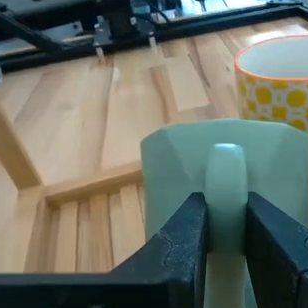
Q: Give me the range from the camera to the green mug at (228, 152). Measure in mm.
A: 105 millimetres
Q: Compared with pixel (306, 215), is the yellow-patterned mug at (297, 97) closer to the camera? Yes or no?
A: no
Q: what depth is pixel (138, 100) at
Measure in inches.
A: 18.3 inches
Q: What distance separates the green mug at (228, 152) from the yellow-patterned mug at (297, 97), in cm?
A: 11.6 centimetres
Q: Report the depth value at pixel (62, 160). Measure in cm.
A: 37.6 centimetres
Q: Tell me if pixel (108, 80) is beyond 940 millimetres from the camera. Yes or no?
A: no
